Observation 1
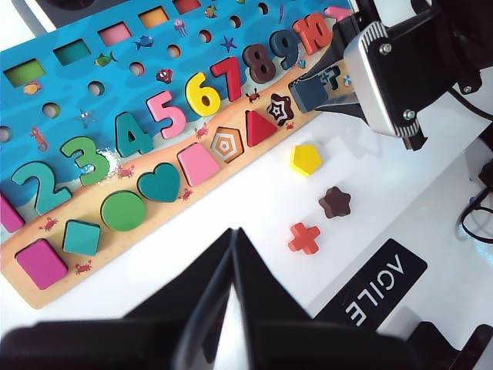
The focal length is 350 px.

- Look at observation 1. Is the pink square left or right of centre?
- left
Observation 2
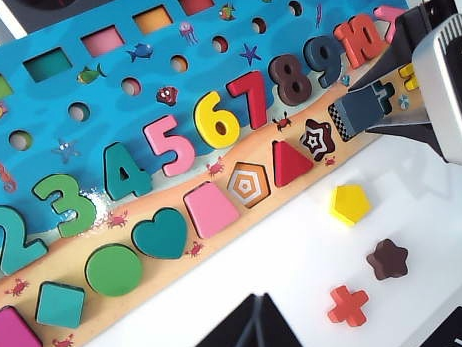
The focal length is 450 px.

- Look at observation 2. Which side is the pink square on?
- left
